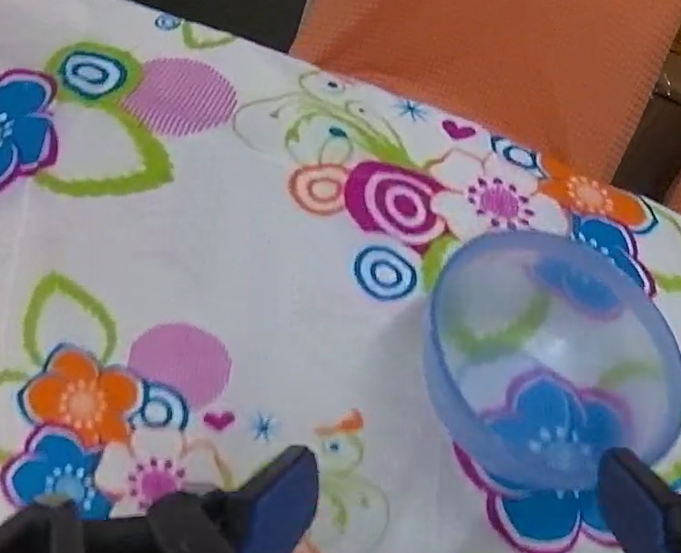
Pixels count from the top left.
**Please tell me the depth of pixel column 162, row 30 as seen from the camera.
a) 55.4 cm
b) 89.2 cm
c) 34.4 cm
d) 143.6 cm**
c)

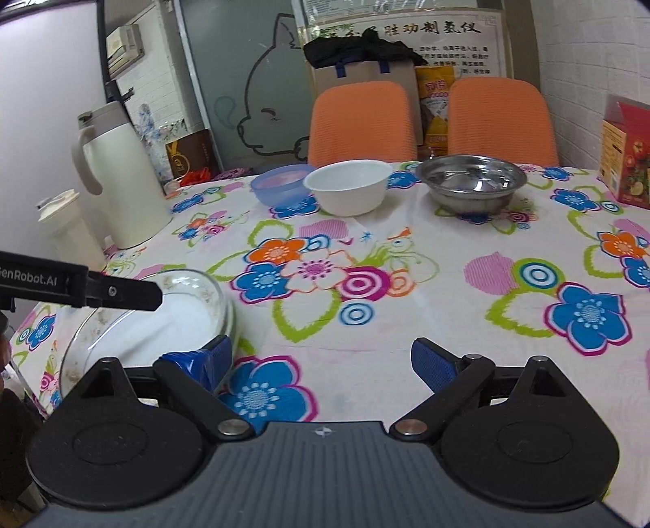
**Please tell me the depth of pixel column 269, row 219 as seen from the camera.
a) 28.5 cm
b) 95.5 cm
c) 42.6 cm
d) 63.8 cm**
c)

